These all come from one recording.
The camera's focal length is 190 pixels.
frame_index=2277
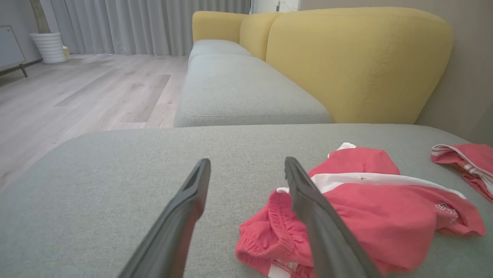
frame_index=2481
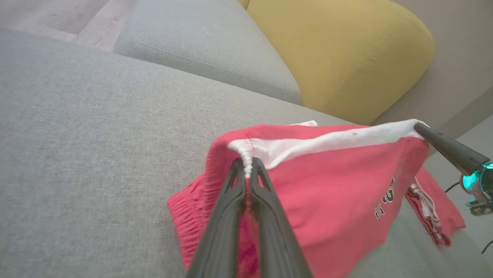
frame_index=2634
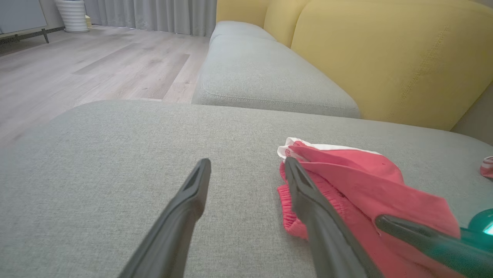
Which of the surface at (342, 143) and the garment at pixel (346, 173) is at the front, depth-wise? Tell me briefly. The closer one is the garment at pixel (346, 173).
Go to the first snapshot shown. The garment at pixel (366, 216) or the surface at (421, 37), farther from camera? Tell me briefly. That's the surface at (421, 37).
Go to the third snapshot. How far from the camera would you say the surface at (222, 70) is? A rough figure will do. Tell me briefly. About 0.66 m from the camera.
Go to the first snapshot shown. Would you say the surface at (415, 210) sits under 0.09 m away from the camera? Nope.
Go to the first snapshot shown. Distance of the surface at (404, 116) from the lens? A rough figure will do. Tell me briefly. Somewhere near 0.67 m.
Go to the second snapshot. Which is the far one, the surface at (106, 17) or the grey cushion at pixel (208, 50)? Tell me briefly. The surface at (106, 17) sits farther back.
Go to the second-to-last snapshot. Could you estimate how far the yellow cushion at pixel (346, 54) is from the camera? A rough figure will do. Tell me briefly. 0.58 m from the camera.
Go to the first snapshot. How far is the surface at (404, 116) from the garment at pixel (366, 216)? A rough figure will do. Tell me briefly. They're about 0.70 m apart.
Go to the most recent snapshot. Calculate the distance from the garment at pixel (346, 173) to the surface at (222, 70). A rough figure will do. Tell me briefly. 0.61 m
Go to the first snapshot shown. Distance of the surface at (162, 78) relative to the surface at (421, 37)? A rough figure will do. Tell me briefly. Best guess: 2.16 m.
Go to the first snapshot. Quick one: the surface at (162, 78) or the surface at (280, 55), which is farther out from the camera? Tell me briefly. Probably the surface at (162, 78).
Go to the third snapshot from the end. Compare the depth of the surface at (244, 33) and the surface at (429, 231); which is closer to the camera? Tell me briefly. The surface at (429, 231) is the nearer one.
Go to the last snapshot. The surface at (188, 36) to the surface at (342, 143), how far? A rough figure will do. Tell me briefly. That's roughly 3.44 m.
